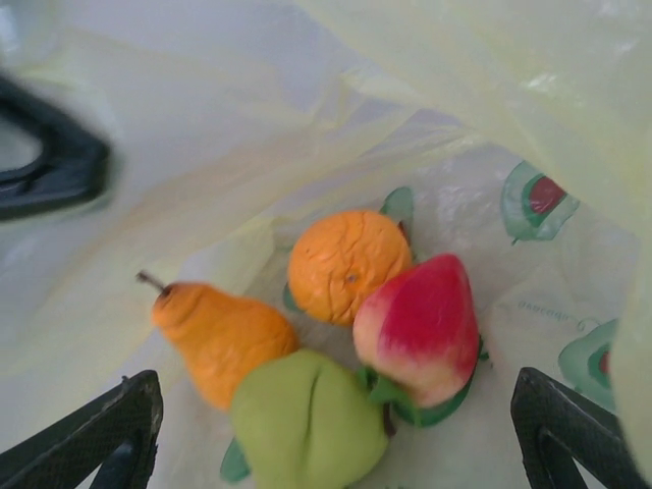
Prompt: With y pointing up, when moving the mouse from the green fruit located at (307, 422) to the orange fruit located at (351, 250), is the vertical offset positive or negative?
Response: Positive.

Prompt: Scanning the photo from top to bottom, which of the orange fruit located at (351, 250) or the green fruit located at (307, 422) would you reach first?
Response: The orange fruit.

